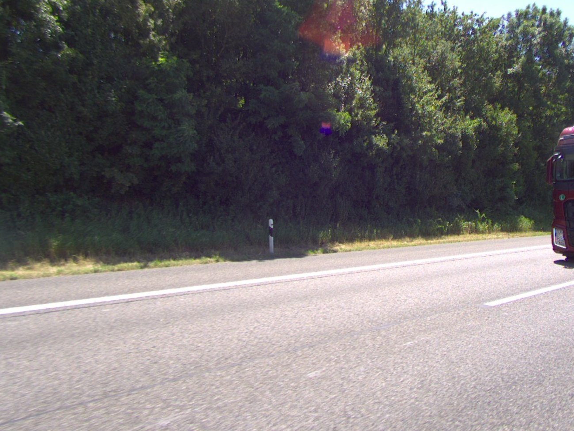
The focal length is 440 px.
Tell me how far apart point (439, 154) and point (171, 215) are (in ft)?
48.3

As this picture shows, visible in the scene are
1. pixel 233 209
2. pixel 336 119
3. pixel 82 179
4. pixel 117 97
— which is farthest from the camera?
pixel 336 119

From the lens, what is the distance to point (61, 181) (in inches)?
592

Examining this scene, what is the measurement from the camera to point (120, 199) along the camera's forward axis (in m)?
15.5

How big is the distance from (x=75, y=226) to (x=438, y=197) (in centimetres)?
1833

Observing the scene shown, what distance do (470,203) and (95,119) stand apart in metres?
21.9

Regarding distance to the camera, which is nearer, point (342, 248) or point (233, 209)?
point (342, 248)

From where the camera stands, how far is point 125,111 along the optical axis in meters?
14.5

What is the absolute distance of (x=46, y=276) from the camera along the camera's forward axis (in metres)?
9.02

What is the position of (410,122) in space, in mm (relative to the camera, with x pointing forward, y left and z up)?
(22322, -6450, 4662)

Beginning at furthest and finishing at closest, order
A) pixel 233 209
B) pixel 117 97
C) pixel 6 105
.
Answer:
pixel 233 209
pixel 117 97
pixel 6 105

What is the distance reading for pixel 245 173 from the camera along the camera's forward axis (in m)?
16.0

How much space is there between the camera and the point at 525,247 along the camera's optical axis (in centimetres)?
1470

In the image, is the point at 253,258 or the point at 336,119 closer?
the point at 253,258

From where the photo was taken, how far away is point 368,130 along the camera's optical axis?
20.1 metres

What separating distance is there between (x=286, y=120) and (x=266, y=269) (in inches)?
361

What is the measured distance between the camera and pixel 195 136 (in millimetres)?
14673

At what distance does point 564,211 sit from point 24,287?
41.6 feet

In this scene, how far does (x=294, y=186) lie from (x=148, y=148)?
20.5ft

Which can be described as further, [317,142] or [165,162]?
[317,142]

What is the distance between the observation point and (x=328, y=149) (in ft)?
62.6

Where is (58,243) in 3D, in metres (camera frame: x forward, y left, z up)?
(11.38, 5.71, -0.68)

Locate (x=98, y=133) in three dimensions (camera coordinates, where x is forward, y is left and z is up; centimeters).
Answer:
(1373, 575, 242)
